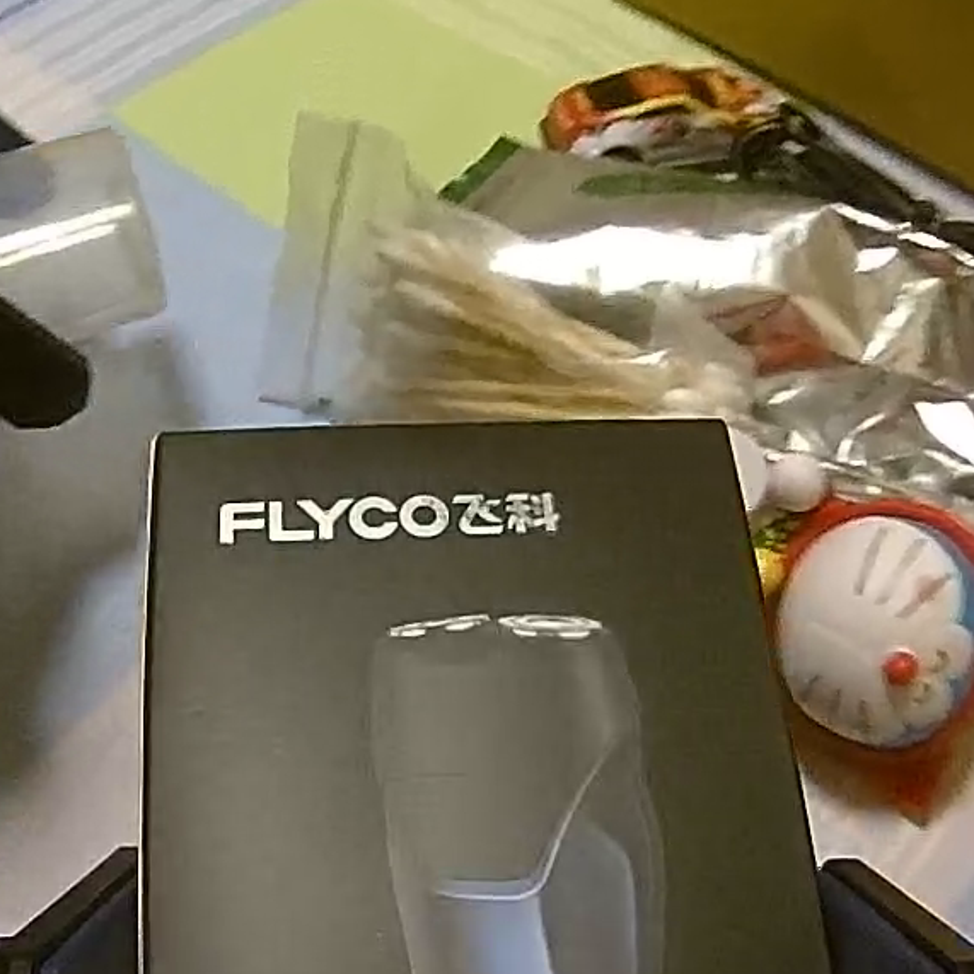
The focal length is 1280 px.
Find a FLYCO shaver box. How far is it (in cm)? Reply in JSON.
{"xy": [478, 811], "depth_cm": 12.9}
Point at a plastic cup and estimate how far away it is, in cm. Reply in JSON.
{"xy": [48, 246], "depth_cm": 21.6}
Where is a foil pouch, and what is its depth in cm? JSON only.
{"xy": [918, 348], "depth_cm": 25.1}
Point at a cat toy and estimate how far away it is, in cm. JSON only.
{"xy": [886, 640], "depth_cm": 20.5}
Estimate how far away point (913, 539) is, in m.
0.209
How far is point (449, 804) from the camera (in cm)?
13.0
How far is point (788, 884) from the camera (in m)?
0.128
